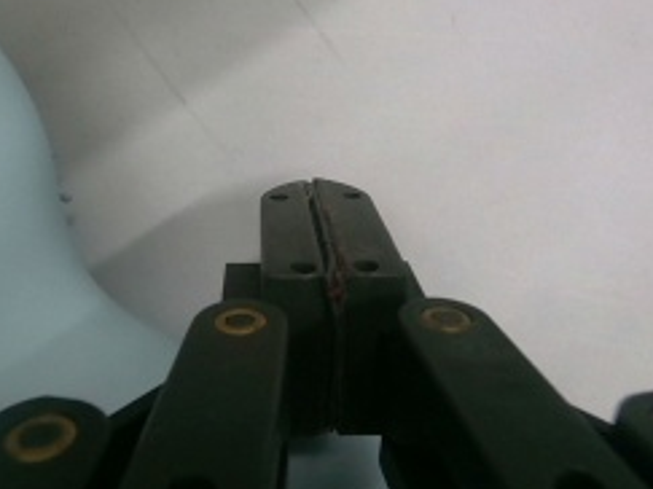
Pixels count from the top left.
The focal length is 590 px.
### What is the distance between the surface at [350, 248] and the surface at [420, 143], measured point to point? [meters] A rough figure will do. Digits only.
0.05

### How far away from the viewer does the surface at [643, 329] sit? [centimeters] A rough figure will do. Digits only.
13

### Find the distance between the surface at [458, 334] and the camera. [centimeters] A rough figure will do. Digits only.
7

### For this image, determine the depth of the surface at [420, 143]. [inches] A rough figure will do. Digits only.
5

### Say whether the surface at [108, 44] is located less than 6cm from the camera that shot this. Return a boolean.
False

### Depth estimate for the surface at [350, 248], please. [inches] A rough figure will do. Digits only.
3

